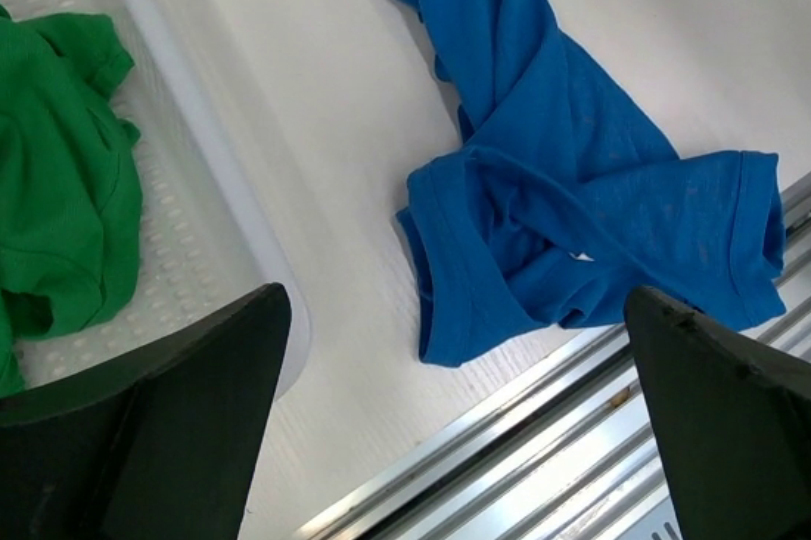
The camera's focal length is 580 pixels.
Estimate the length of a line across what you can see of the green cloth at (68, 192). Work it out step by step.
Actual size ≈ 18.3 cm
Opposite edges: (68, 14), (68, 332)
Size in the image = 332 − 14 = 318 px
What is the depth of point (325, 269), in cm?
37.3
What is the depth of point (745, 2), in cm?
47.0
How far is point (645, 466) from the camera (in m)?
0.396
